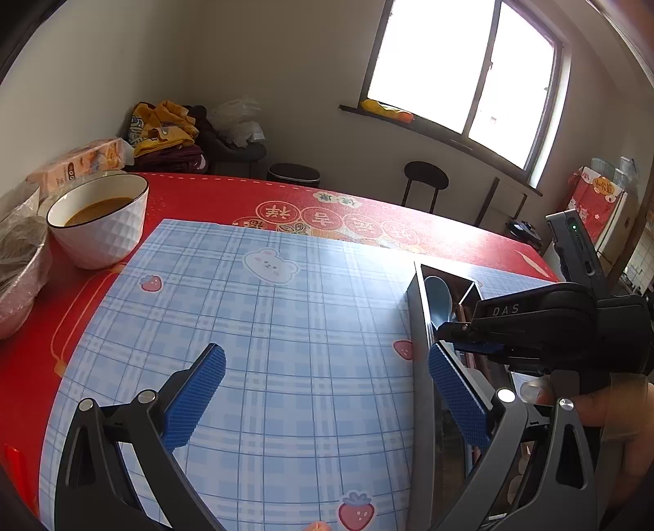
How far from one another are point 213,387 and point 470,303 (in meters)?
0.298

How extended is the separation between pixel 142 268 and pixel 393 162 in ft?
4.019

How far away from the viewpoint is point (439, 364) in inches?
3.80

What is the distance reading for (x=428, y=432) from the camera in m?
0.135

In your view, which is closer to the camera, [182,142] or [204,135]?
[182,142]

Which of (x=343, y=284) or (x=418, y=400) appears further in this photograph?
(x=343, y=284)

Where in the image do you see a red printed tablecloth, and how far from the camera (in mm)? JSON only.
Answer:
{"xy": [196, 196], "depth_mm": 387}

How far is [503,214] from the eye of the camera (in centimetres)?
139.1

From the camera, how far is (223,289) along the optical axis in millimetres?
241

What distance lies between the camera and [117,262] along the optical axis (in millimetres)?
222

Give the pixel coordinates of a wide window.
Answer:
(462, 70)

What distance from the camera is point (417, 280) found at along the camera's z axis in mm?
263

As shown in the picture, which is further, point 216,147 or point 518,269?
point 216,147

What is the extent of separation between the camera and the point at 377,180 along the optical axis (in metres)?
1.224

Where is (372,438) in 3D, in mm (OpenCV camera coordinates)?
(36, 123, 155)

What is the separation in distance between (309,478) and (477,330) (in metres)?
0.156

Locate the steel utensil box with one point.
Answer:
[421,327]

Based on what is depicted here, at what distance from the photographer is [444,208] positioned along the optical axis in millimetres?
1352

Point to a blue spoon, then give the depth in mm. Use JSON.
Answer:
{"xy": [440, 302], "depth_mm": 263}

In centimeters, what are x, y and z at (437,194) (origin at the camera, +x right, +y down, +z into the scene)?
(58.9, -40.8, 118.7)

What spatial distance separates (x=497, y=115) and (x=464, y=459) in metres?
1.830
